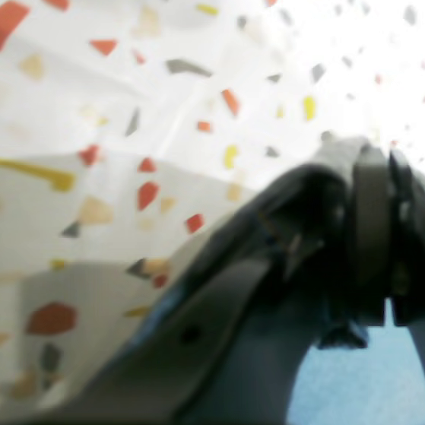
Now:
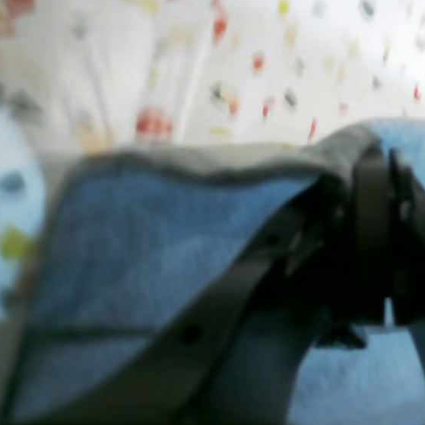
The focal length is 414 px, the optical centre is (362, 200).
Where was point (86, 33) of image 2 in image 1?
out of view
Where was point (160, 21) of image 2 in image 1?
[75, 194]
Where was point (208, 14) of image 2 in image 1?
[137, 177]
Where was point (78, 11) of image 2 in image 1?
out of view
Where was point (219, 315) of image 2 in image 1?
on the gripper
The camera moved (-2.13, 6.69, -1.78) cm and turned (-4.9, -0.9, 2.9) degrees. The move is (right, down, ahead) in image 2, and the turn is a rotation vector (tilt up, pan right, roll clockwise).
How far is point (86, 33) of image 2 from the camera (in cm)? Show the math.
In image 1: out of view, so can't triangulate
Estimated depth ≈ 16.0 cm
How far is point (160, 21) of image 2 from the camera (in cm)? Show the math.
In image 1: (75, 194)
Lens distortion: small
With the camera's turn undone = (75, 194) rotated by (4.9, 0.9, -2.9) degrees = (83, 173)
Shift in y = 173 - 21 = 152 px
Pixels from centre = 173 - 200 = -27 px
Depth = (focal length · move down - pixels from centre · move ahead) / shift = (414 · 6.69 - (-27) · (-1.78)) / 152 = (2769.66 - 48.06) / 152 = 2721.6 / 152 = 17.9 cm
